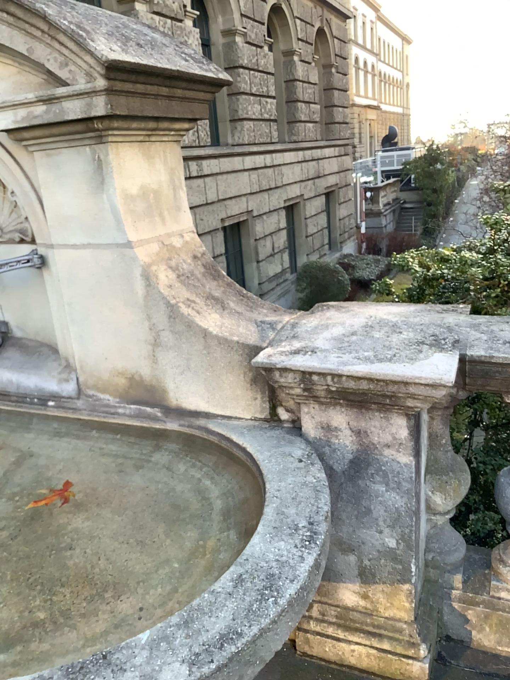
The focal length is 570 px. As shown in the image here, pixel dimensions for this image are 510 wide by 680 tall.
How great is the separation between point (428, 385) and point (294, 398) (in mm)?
390

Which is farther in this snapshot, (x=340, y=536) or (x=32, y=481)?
(x=32, y=481)

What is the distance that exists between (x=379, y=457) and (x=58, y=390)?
118 cm

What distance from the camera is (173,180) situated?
77.7 inches

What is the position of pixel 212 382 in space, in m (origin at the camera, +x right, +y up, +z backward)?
(-0.13, -0.16, -1.79)

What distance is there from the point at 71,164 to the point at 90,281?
0.37 metres

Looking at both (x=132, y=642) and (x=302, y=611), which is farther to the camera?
(x=302, y=611)

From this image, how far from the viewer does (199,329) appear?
175 centimetres

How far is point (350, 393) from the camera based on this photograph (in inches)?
59.8

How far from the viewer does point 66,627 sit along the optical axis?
108cm

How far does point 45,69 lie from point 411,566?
1.87 metres

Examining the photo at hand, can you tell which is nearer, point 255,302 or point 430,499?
point 430,499

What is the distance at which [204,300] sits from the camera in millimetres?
1879

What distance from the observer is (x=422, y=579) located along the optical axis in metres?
1.88

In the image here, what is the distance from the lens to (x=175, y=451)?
195 cm

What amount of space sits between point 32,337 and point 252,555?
1.44 metres

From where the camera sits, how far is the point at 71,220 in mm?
1818

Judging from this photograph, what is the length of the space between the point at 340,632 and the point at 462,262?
159cm

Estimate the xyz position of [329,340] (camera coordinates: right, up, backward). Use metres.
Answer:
(0.22, -0.02, -1.63)

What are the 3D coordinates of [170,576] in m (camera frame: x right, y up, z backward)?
(-0.18, -0.52, -1.20)

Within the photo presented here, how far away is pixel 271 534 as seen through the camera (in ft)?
4.11

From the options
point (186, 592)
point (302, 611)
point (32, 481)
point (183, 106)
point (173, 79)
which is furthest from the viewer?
point (32, 481)

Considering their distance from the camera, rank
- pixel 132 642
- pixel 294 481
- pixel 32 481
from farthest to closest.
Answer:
pixel 32 481
pixel 294 481
pixel 132 642
